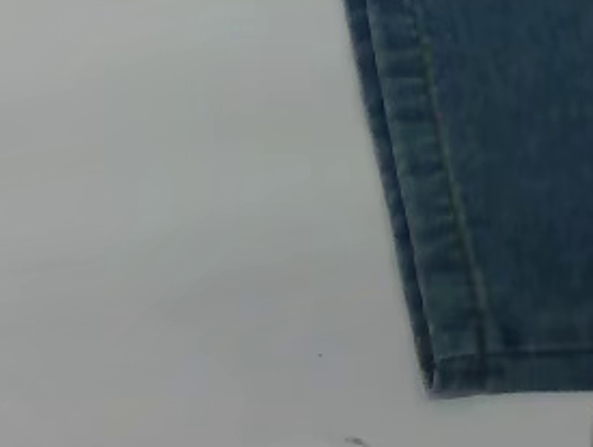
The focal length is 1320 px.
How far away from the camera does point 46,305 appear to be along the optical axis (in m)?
0.443

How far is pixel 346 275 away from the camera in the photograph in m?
0.440

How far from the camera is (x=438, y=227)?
439mm

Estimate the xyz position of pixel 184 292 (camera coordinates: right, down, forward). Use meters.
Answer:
(-0.037, 0.023, 0.443)

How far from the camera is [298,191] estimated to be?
17.88 inches

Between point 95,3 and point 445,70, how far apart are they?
0.131 m

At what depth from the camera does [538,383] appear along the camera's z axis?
41.6 centimetres

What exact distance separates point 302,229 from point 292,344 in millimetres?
41

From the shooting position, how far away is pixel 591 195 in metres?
0.438

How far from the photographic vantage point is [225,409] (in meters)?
0.426

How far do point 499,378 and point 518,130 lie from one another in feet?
0.289

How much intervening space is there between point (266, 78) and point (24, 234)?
0.098 meters

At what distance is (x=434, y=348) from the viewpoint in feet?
1.389

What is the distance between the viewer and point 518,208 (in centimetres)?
43.8

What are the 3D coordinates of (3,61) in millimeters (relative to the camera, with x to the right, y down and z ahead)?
(-104, -58, 482)

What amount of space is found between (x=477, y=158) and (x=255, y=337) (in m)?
0.097

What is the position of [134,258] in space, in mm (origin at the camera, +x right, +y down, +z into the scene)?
(-54, 11, 446)

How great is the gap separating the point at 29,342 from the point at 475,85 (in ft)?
0.568
